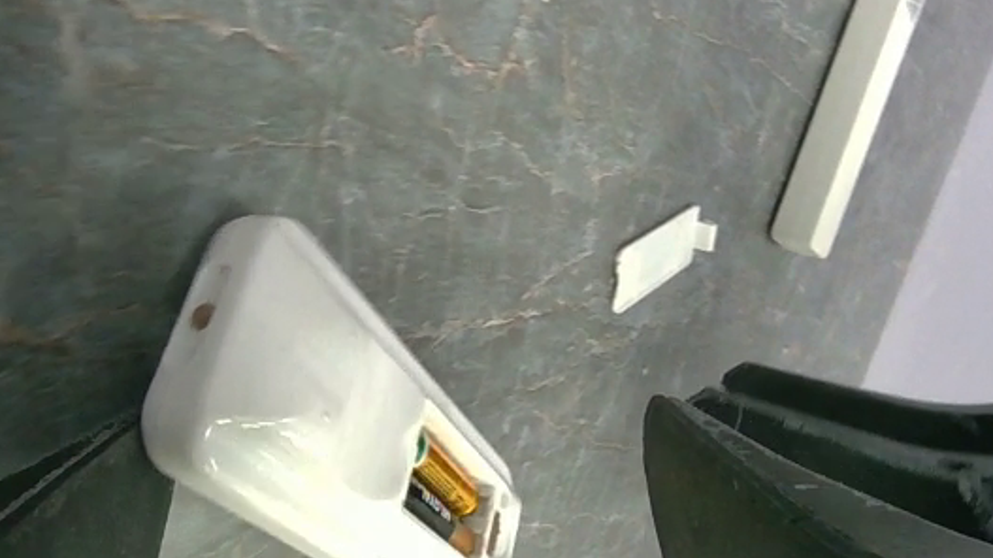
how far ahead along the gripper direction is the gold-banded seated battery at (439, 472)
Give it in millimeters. 10 millimeters.
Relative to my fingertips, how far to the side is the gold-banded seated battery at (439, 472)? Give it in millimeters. Right by 7 millimeters.
